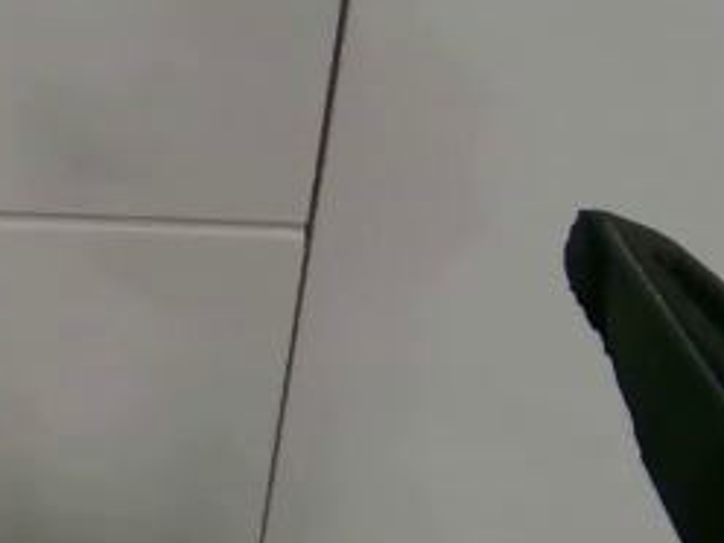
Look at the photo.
Query: I need the actual distance from the point at (281, 243) to the point at (614, 62), not the on-screen one.
Result: about 0.112 m
Query: What depth does the camera see the point at (281, 243) at?
Result: about 0.319 m
Query: in the picture how much farther away the point at (573, 471) is than the point at (42, 252)
Result: about 0.141 m
Query: What's the z-distance of the point at (561, 36) from the camera?
Result: about 0.277 m
Query: What's the camera depth reading for the point at (614, 62)?
Result: about 0.287 m
Query: how far away is the point at (42, 252) from the point at (573, 471)
Result: about 0.258 m
Query: What's farther from the viewpoint: the point at (54, 106) or the point at (121, 299)?
Result: the point at (121, 299)
